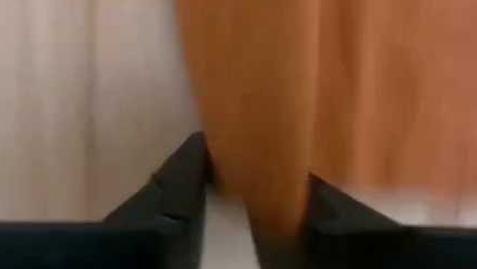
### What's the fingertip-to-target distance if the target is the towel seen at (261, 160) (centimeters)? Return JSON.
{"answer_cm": 2.2}

